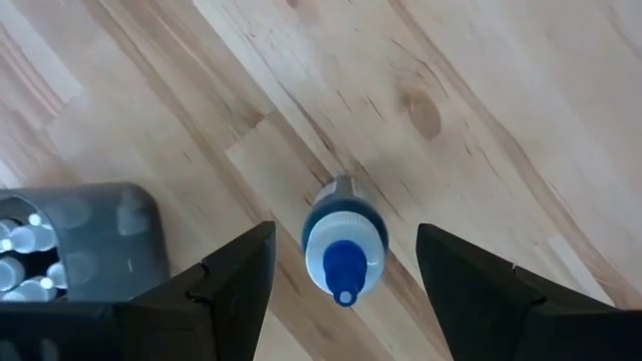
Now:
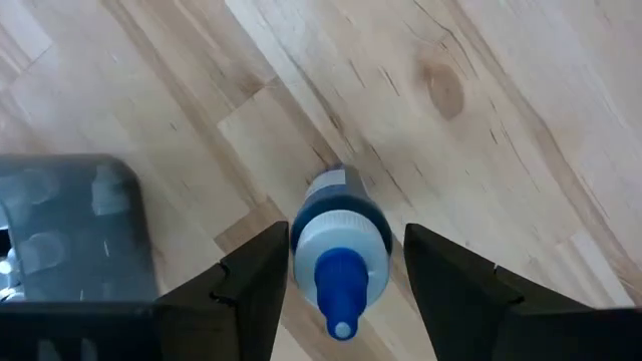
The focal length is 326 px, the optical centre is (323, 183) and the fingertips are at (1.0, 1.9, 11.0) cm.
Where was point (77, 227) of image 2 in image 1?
[105, 246]
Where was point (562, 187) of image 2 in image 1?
[534, 193]
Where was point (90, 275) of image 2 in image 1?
[117, 289]
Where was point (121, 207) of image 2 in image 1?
[143, 228]
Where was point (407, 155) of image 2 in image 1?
[393, 171]
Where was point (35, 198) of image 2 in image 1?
[71, 222]
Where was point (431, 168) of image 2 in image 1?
[416, 182]
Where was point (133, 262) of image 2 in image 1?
[153, 277]
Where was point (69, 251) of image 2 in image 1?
[99, 268]
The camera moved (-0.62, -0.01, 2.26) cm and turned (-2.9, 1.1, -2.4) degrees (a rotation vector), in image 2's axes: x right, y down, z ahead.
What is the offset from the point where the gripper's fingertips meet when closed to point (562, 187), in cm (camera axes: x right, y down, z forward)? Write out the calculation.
In image 1: (534, 193)
Lens distortion: small
Without the rotation = (534, 193) rotated by (2.9, -1.1, 2.4) degrees = (525, 185)
Shift in x = 525 - 562 = -37 px
Pixels from centre = 525 - 323 = 202 px
Depth = (focal length * move right - pixels from centre * move ahead) / shift = (326 * (-0.62) - 202 * 2.26) / (-37) = (-202.12 - 456.52) / (-37) = -658.64 / (-37) = 17.8 cm
Right of the camera ~ 13.2 cm
Down from the camera ~ 0.2 cm
From the fingertips = (right, down, depth) - fingertips = (13.2, 0.2, 17.8) - (1.0, 1.9, 11.0) = (12.2, -1.7, 6.8) cm
If I closed now, would that point be between the fingertips? no
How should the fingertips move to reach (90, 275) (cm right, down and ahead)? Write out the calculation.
In image 1: (117, 289)
Lens distortion: small
Without the rotation = (117, 289) rotated by (2.9, -1.1, 2.4) degrees = (107, 263)
Shift in x = 107 - 90 = 17 px
Pixels from centre = 107 - 323 = -216 px
Depth = (focal length * move right - pixels from centre * move ahead) / shift = (326 * (-0.62) - (-216) * 2.26) / 17 = (-202.12 - (-488.16)) / 17 = 286.04 / 17 = 16.8 cm
Right of the camera ~ -12.2 cm
Down from the camera ~ 4.8 cm
From the fingertips = (right, down, depth) - fingertips = (-12.2, 4.8, 16.8) - (1.0, 1.9, 11.0) = (-13.2, 2.9, 5.8) cm
If I closed now, would that point be between the fingertips? no
